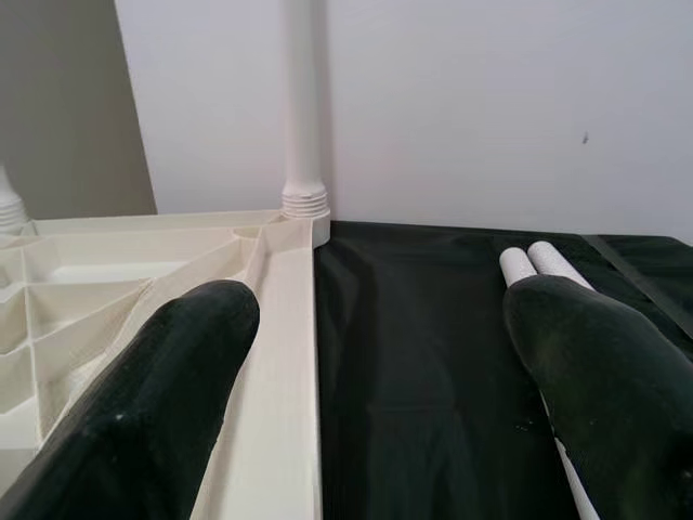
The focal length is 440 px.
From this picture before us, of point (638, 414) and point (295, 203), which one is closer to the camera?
point (638, 414)

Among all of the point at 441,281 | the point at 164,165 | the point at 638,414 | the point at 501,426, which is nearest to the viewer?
the point at 638,414

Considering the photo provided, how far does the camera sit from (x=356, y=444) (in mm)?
222

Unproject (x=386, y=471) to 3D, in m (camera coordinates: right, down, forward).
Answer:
(0.019, 0.102, 0.207)

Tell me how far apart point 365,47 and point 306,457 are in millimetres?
414

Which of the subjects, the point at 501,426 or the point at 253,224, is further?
the point at 253,224

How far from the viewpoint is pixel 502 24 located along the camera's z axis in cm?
43.7

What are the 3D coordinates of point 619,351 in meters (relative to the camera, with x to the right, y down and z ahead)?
(0.043, 0.015, 0.068)

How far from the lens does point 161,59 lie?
51.0 cm

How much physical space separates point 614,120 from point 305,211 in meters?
0.339

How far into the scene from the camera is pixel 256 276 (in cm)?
38.9

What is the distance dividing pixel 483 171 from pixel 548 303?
1.408 ft

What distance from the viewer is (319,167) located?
1.664 feet

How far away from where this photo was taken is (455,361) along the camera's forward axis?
284 mm

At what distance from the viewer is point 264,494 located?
179mm

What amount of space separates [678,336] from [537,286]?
0.966ft

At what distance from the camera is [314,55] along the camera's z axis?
473 millimetres

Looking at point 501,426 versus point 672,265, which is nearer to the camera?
point 501,426

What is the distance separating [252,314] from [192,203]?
19.86 inches

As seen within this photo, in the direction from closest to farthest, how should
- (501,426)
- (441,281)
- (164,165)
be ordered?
(501,426) < (441,281) < (164,165)

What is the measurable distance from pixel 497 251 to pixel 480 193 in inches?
3.22

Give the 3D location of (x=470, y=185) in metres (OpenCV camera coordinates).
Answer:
(0.142, -0.080, 0.495)

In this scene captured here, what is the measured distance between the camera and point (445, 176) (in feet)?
1.627
